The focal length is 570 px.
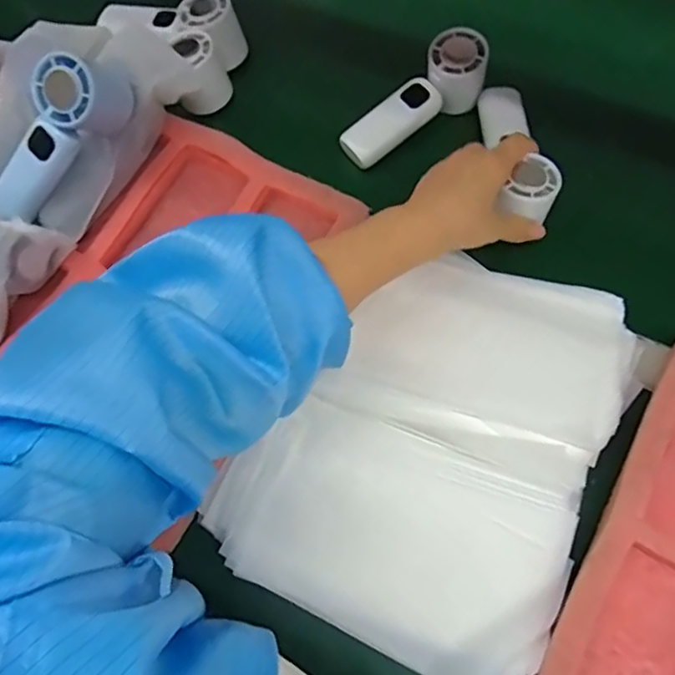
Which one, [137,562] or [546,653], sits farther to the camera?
[546,653]

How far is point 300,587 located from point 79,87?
40.4cm

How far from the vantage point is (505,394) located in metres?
0.43

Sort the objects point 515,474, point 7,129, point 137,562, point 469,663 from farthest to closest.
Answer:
point 7,129, point 515,474, point 469,663, point 137,562

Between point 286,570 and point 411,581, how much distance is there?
0.09m

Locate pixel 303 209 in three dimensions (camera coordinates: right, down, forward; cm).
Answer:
(-3.1, -11.6, 51.1)

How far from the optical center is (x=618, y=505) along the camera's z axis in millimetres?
400

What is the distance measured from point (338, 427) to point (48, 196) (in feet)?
1.05

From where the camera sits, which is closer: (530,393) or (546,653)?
(546,653)

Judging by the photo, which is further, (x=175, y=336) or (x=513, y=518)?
(x=513, y=518)

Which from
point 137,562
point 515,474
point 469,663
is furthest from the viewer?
point 515,474

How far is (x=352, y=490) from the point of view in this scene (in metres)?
0.42

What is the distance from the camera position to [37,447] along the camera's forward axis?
243 millimetres

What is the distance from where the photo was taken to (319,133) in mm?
639

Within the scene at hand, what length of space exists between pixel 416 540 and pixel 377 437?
0.08m

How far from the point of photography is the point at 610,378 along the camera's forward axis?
0.43m

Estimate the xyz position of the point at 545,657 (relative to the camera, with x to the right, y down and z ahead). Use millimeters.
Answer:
(137, 211, 372)

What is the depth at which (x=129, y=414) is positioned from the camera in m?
0.25

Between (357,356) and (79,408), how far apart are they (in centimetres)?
24.2

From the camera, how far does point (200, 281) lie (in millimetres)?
314

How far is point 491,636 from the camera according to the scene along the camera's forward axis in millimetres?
379

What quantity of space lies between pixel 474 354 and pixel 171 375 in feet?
0.81

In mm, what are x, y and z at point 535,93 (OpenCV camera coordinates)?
(186, -230, 532)
